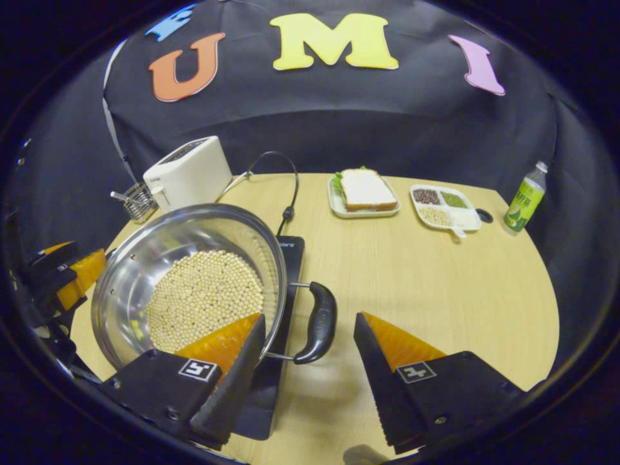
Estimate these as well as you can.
depth of pixel (148, 316) (cm) = 19.6
real distance pixel (358, 126) to pixel (351, 252) (cm) = 43.6
pixel (358, 126)/pixel (351, 252) closer to camera = pixel (351, 252)
nearest to cam (pixel (402, 108)|pixel (247, 164)) = pixel (402, 108)
line length pixel (231, 164) to pixel (247, 164) (cm) = 5.8
range to pixel (231, 164) (cm) = 65.3
estimated depth of pixel (354, 172) (cm) = 47.2
